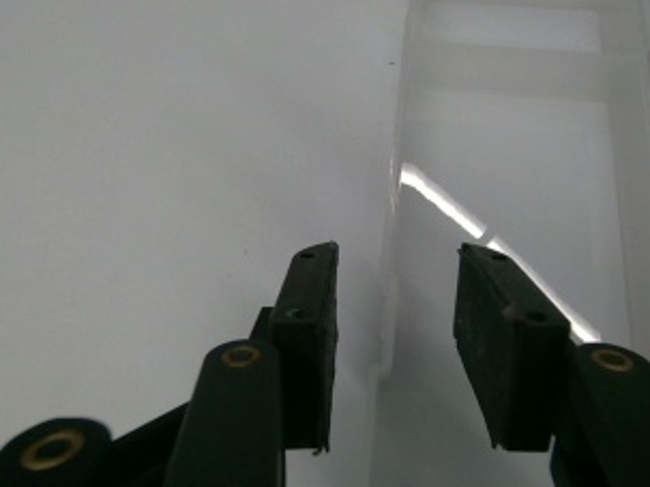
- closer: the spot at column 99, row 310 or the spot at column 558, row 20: the spot at column 99, row 310
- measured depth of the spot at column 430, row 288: 13 cm
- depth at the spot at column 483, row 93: 16 cm
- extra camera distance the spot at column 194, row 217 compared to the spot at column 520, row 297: 7 cm
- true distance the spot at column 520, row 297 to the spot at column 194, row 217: 10 cm
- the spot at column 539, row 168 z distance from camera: 14 cm
